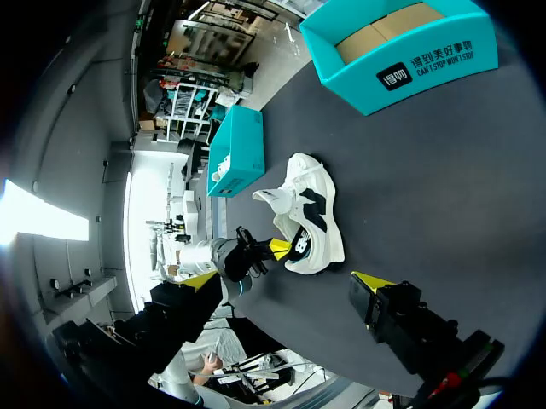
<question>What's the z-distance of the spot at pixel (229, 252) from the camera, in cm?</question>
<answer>The spot at pixel (229, 252) sits about 37.3 cm away.</answer>
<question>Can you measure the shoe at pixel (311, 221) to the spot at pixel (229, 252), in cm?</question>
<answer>Just about 19.1 cm.</answer>
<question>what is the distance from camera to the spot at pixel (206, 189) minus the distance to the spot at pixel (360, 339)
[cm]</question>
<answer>Roughly 131.8 cm farther from the camera.</answer>
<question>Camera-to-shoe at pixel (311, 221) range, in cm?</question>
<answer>About 34.8 cm from the camera.</answer>
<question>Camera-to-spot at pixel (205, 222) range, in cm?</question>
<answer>I'd estimate 160.4 cm.</answer>
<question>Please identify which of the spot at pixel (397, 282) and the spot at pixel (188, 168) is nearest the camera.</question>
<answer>The spot at pixel (397, 282), it seems.</answer>
